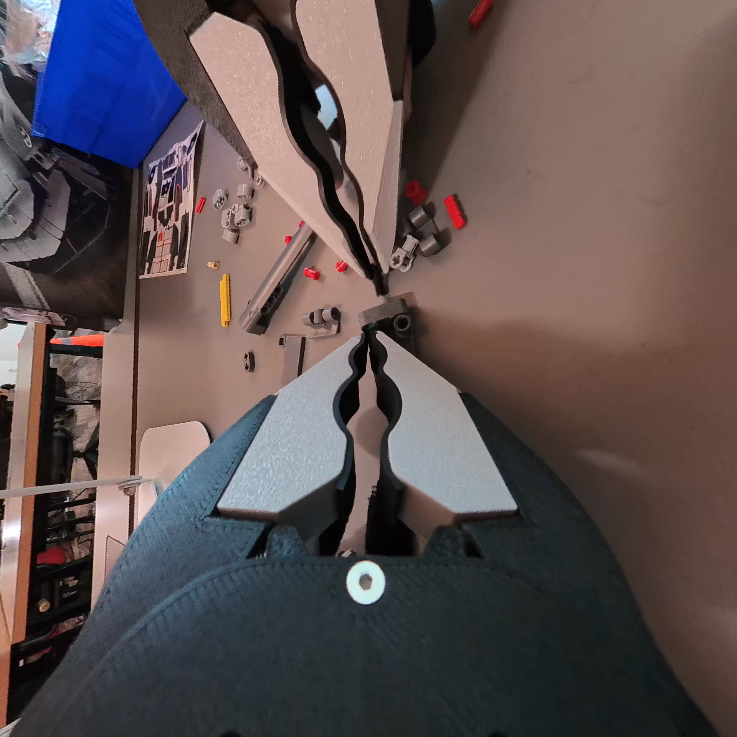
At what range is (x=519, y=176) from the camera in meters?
0.119

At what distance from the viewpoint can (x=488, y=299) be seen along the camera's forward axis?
0.406ft

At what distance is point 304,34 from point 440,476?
14.0 cm

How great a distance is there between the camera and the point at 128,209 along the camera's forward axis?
45.6cm

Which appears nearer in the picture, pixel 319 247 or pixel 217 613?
pixel 217 613

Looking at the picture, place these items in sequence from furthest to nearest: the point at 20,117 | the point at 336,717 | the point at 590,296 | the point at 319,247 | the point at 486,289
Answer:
the point at 20,117
the point at 319,247
the point at 486,289
the point at 590,296
the point at 336,717

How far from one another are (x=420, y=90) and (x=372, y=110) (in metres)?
0.067

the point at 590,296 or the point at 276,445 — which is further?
the point at 590,296

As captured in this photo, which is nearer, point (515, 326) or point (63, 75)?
point (515, 326)

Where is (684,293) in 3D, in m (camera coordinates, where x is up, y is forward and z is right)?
(0.021, 0.089, 0.091)

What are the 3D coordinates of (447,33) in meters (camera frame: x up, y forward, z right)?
(0.155, 0.144, 0.037)

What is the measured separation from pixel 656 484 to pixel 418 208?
13.1cm

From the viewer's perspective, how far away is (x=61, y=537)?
307.5 cm

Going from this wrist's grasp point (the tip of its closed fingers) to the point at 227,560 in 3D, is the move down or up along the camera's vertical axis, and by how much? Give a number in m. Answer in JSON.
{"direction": "down", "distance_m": 0.050}

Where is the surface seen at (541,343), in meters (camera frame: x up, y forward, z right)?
(0.009, 0.111, 0.062)

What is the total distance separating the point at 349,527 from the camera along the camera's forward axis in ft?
0.524

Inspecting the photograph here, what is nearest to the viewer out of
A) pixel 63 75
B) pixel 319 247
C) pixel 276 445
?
pixel 276 445

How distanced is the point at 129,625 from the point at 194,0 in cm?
16.6

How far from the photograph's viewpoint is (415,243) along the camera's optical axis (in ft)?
0.456

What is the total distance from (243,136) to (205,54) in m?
0.024

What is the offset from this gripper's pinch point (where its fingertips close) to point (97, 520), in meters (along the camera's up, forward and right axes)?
(-0.237, 0.299, -0.395)

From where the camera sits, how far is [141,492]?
33.4 cm

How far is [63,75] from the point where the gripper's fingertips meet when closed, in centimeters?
43.4

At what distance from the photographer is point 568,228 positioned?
0.108 metres

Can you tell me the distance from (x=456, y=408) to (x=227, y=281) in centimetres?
23.2

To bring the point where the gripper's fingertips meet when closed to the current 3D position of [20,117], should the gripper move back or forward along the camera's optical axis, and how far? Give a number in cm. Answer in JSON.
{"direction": "forward", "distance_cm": 22.1}

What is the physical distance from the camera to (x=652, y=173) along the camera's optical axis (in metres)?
0.095
